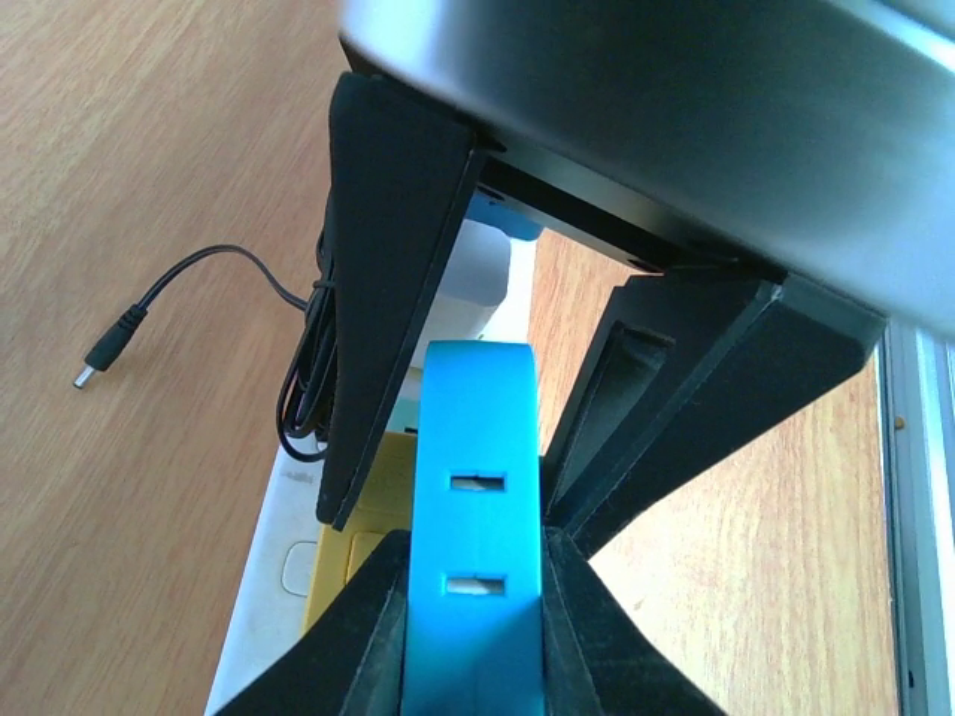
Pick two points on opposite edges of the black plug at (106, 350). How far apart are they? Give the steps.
Actual size ≈ 3.5 cm
Edges: (77, 387), (141, 307)
Apparent size = sqrt((141 - 77)^2 + (387 - 307)^2) = 102 px
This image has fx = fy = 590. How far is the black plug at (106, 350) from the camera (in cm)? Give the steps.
Distance = focal length * actual size / apparent size = 590 * 3.5 / 102 = 20.2 cm
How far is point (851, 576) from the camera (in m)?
0.248
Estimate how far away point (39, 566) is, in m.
0.182
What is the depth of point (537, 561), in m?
0.073
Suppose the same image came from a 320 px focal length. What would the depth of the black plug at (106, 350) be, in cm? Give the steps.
Distance = focal length * actual size / apparent size = 320 * 3.5 / 102 = 11.0 cm
